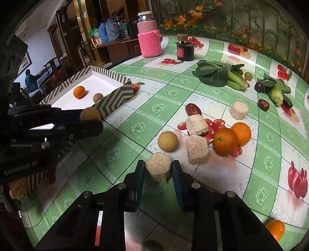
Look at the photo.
Input: Estimate the real-world distance between the dark jar at pixel (185, 50) and the white chunk at pixel (238, 110). Roughly is fine.
Output: 10 inches.
Input: For my lab report, what is the width of the yellow round fruit at pixel (167, 141)? Roughly is fine.
Output: 1 inch.
Input: how far away is the red date at pixel (193, 109) from the camera in this shot
Roughly is fine.
Output: 6 inches.
Input: I need to know which of the yellow round fruit at pixel (167, 141) and the pink-sleeved jar at pixel (149, 40) is farther from the camera.
Output: The pink-sleeved jar.
